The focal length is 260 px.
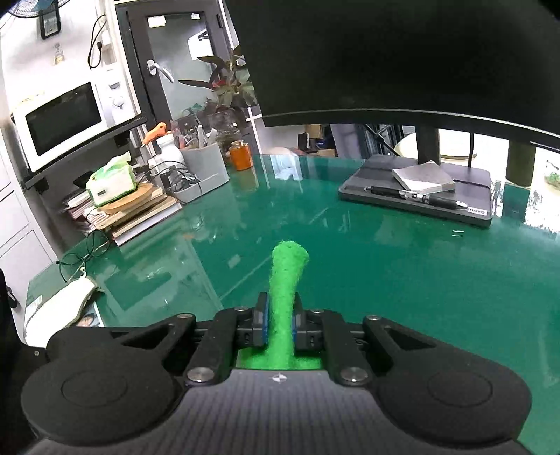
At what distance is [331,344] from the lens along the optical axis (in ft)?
0.24

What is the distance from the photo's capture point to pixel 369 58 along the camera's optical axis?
257 mm

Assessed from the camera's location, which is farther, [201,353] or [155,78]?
[155,78]

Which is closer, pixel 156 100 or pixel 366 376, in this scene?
pixel 366 376

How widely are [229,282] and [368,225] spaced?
174 millimetres

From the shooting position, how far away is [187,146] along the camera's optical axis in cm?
51.8

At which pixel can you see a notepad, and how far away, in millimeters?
(422,180), 321 millimeters

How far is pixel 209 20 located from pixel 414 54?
4.051 feet

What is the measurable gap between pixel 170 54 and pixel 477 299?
52.21 inches

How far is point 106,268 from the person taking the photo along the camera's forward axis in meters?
0.36

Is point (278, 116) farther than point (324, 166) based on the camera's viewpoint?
No

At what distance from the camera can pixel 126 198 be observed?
0.43m

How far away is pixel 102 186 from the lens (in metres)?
0.41

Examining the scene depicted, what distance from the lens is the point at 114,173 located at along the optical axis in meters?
0.42

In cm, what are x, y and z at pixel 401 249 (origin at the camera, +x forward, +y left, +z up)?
(25.3, -13.0, -1.2)

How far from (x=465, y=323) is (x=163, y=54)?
132.1cm

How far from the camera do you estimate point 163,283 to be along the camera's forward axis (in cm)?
29.6

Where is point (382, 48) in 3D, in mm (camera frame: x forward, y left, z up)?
(238, -127, 231)
